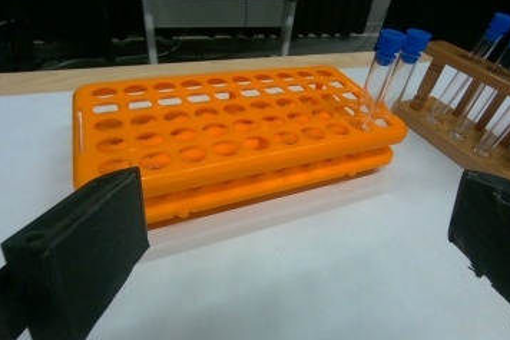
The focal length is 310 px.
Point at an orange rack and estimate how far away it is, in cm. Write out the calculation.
Location: (235, 137)
Edges: (73, 157), (406, 130)
Size in pixels = √((406 − 73)² + (157 − 130)²) = 334 px
Real size ≈ 24.0 cm
Distance from the camera = focal length × real size ÷ size in pixels = 310 × 24.0 ÷ 334 = 22.3 cm
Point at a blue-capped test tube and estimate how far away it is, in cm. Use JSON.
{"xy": [419, 36], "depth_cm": 20.9}
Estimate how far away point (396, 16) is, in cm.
141.1
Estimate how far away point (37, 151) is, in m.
0.25
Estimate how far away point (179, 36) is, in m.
2.02
